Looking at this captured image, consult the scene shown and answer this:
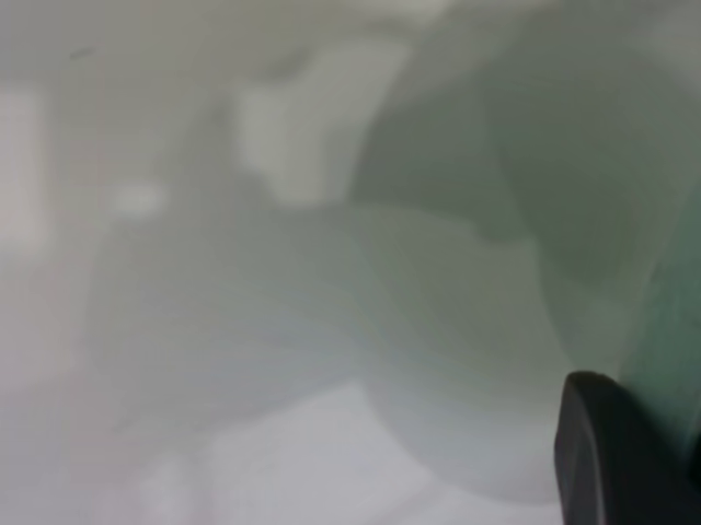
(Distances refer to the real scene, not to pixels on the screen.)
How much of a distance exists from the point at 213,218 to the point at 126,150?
0.028 m

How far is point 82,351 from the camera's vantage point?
7.19 inches

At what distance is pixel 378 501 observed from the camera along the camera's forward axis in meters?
0.230

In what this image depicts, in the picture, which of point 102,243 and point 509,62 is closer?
point 102,243

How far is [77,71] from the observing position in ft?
0.538

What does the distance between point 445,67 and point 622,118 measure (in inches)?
2.63

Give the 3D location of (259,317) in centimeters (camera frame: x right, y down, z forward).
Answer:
(-2.9, 1.4, 19.7)

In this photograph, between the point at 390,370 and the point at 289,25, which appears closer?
the point at 289,25

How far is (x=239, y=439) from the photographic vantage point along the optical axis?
206 mm

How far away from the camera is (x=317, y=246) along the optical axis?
19.7 cm

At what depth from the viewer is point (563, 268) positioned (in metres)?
0.228

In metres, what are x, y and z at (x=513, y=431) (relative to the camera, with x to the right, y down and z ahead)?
(0.056, 0.058, 0.242)

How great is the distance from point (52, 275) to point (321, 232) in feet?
0.239

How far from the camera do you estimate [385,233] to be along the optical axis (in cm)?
20.4

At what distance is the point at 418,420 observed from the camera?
0.744 ft

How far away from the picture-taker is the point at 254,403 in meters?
0.204

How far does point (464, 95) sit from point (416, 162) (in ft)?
0.080

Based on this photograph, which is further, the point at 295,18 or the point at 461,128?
the point at 461,128

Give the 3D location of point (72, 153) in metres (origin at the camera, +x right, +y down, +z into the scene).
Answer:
(-0.071, -0.029, 0.169)

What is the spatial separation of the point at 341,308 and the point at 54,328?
8.0cm

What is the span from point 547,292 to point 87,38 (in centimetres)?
15.9
